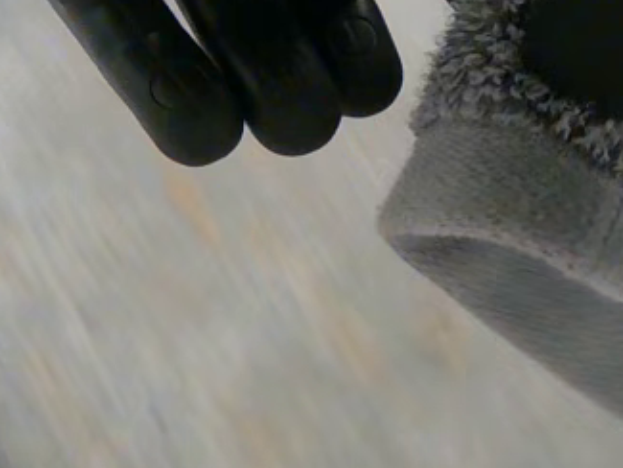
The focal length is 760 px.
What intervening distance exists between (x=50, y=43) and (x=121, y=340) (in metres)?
0.256

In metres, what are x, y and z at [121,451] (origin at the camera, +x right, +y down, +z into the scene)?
(-0.134, 0.154, 0.565)

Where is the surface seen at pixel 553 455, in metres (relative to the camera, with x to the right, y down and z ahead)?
(0.155, 0.142, 0.485)

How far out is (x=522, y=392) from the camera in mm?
495

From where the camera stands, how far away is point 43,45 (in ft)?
2.088

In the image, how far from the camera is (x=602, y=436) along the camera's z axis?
0.479 meters

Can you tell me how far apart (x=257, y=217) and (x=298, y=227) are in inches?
1.27

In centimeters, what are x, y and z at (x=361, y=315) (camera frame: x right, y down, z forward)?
(3.5, 5.6, 53.0)

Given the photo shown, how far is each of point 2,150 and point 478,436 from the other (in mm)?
438

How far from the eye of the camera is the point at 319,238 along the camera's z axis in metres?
0.547

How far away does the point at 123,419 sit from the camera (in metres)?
0.569

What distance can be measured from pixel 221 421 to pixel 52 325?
0.511 ft

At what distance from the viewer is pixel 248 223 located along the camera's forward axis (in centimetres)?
56.4

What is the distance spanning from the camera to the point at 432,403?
0.509 metres

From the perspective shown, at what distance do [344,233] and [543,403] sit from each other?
17.7 centimetres

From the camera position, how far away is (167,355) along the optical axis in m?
0.566

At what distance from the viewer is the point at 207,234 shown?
0.571m

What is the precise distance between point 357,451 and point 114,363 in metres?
0.192
